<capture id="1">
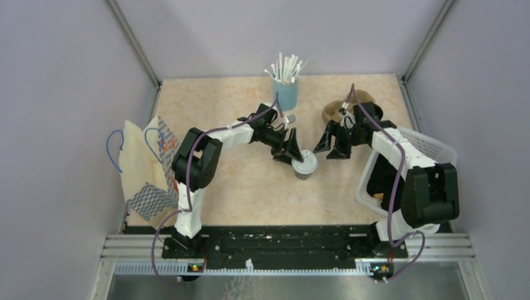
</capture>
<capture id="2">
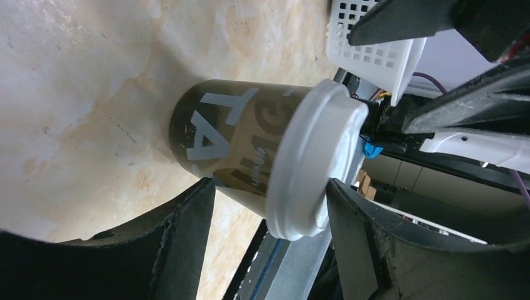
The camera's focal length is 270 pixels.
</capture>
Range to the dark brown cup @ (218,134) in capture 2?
14.1 centimetres.
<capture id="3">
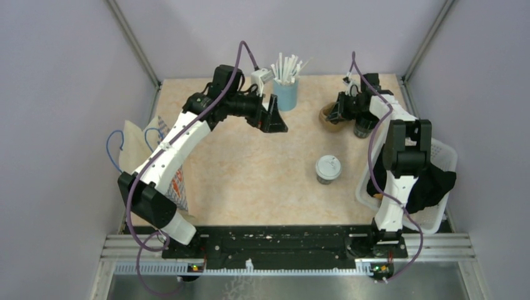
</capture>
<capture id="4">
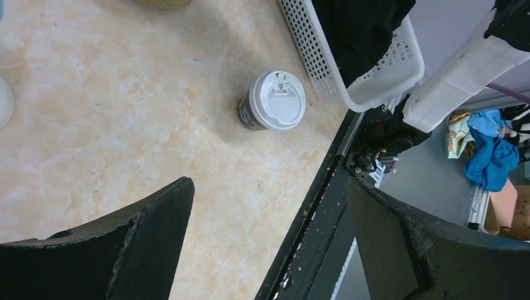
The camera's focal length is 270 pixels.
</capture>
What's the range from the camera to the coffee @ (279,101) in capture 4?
Approximately 38.3 centimetres.
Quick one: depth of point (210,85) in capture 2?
The depth is 16.9 centimetres.
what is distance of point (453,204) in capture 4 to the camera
About 75.3 centimetres from the camera.
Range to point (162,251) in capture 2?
Point (162,251) in capture 2 sits about 7.8 centimetres away.
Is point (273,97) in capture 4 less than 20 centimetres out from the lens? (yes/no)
no
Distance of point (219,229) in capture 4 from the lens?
Roughly 42.6 centimetres.
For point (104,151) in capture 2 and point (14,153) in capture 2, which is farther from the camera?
Point (104,151) in capture 2 is the farther one.
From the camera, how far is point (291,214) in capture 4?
Depth: 49.6 centimetres.
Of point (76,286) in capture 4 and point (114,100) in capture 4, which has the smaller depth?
Point (76,286) in capture 4, I think.
